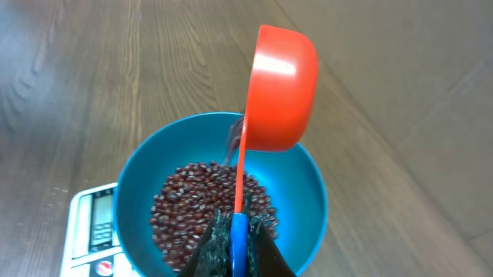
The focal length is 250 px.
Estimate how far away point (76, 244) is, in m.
0.241
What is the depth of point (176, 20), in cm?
58.9
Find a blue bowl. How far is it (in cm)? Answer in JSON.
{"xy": [189, 141], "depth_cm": 26.1}
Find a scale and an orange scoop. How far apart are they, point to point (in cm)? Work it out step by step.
Scale: at (95, 258), depth ≈ 23.3 cm
Orange scoop: at (283, 78), depth ≈ 10.0 cm
Difference across the image ≈ 20.7 cm
Depth difference = 23.3 - 10.0 = 13.3 cm
Straight-line distance = √(difference across the image² + depth difference²) = √(20.7² + 13.3²) = 24.6 cm
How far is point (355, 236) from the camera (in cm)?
29.3
